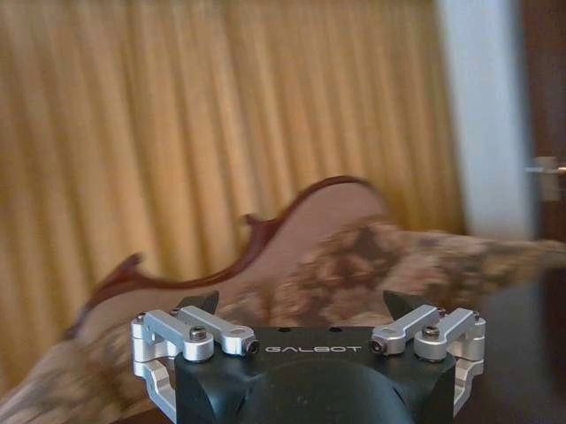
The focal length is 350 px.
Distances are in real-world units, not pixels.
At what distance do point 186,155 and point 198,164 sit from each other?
0.090 meters

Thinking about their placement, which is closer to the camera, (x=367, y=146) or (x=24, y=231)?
(x=24, y=231)

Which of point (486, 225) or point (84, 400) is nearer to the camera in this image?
point (84, 400)

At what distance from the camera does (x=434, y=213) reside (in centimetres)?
281.4

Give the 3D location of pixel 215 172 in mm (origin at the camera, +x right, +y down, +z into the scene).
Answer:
(-434, -275, 2188)

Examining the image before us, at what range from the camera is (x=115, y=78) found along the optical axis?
198.5 cm

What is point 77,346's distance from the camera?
1.397m

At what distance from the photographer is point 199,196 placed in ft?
7.142

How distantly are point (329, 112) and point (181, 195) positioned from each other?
3.866 feet

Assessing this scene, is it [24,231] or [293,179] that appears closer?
[24,231]

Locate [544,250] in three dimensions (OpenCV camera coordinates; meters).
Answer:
(0.889, 0.117, 1.184)

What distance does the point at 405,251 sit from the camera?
1.662 metres

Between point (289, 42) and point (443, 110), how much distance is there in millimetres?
1370

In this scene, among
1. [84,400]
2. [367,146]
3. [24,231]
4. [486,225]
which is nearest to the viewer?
[84,400]

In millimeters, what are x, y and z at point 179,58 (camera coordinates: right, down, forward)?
(-642, -962, 2112)

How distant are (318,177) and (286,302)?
115.3cm

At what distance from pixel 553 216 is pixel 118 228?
2439 millimetres

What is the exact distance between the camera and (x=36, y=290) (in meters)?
1.902

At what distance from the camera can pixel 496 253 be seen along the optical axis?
1278mm

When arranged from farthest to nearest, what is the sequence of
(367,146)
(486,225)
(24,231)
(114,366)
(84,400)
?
(367,146), (486,225), (24,231), (114,366), (84,400)

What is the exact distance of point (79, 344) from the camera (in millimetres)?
1413

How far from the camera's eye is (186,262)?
2163mm

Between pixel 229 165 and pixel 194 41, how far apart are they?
0.790 m
